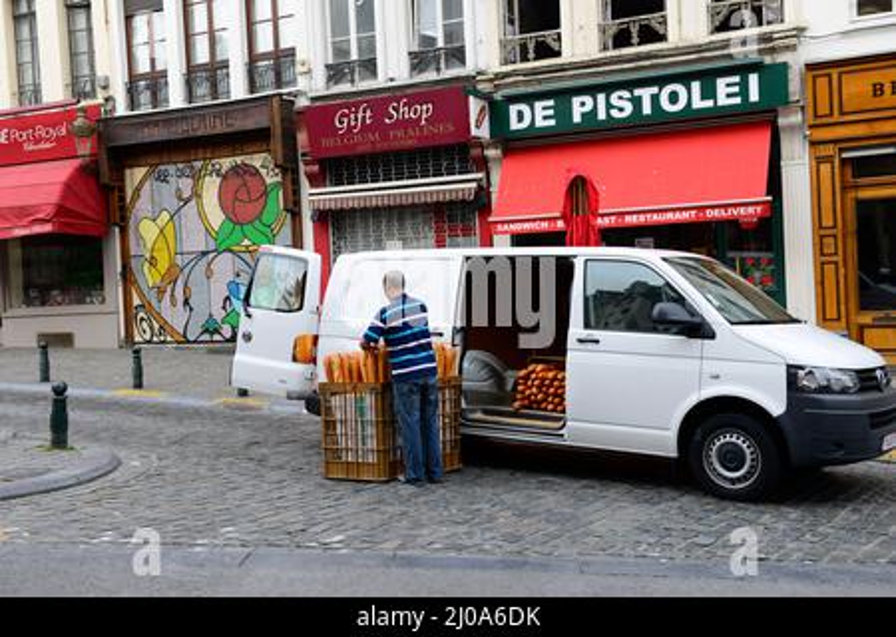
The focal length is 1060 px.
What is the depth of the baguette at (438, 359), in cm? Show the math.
Edges: (439, 342), (439, 378)
True size ≈ 29.3 cm
Size in the image = 378 - 342 = 36 px
Depth = focal length * true size / size in the image = 1060 * 29.3 / 36 = 862.7 cm
